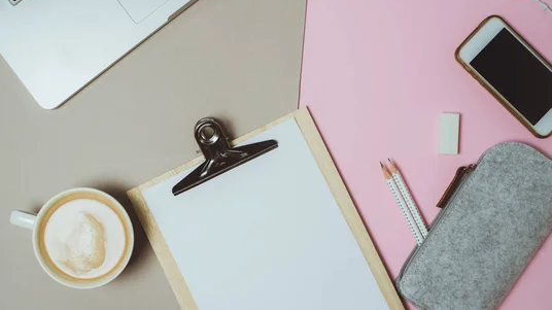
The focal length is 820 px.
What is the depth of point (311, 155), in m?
0.911
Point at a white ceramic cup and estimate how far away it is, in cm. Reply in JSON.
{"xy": [38, 230], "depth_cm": 83.8}
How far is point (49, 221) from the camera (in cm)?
84.6
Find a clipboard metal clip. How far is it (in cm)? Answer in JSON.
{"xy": [218, 153], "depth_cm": 88.4}
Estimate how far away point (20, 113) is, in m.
0.894
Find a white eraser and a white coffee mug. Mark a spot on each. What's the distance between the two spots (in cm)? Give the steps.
White eraser: pixel (449, 134), depth ≈ 92.7 cm
White coffee mug: pixel (80, 253), depth ≈ 84.4 cm
Gap in the image plane ≈ 42.0 cm
Depth gap = 92.7 − 84.4 = 8.3 cm
Straight-line distance = √(gap in the image plane² + depth gap²) = √(42.0² + 8.3²) = 42.8 cm
